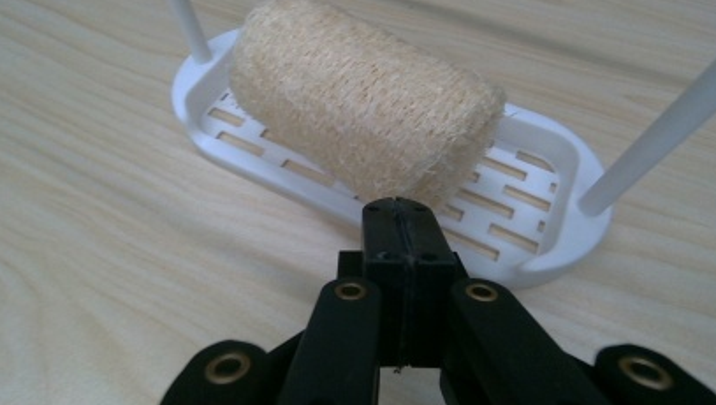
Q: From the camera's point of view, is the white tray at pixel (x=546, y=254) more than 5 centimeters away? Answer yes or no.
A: yes
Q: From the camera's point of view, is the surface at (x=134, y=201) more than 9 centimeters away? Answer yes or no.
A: yes
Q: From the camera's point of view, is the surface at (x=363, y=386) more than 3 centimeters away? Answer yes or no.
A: yes
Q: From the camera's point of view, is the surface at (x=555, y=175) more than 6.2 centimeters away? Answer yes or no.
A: yes
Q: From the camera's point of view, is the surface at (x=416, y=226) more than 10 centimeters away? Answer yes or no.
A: no
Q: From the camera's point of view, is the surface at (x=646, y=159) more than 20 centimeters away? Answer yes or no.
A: no
